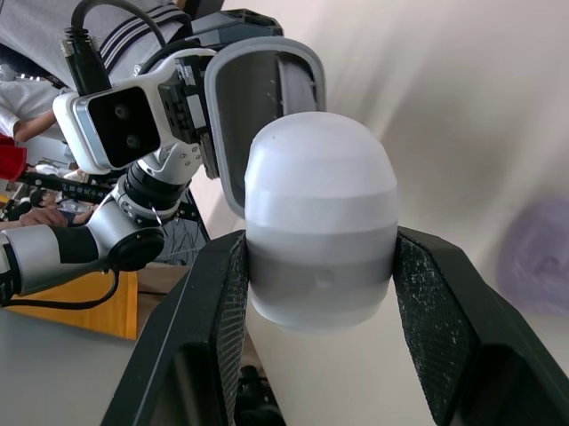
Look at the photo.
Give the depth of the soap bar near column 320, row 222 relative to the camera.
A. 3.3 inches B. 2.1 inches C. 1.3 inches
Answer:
A
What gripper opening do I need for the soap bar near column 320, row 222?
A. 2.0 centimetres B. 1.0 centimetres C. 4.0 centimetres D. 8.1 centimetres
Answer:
C
